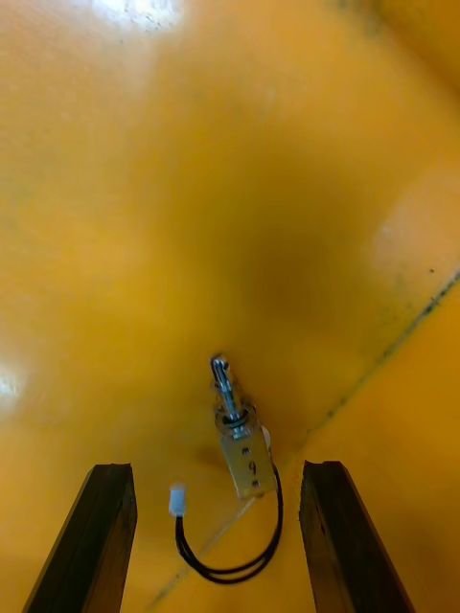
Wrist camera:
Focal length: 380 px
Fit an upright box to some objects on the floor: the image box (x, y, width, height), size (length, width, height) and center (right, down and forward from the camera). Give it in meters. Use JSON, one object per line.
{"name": "metal component with wire", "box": [170, 354, 114, 231], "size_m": [0.090, 0.036, 0.023], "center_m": [-0.002, 0.057, 0.125]}

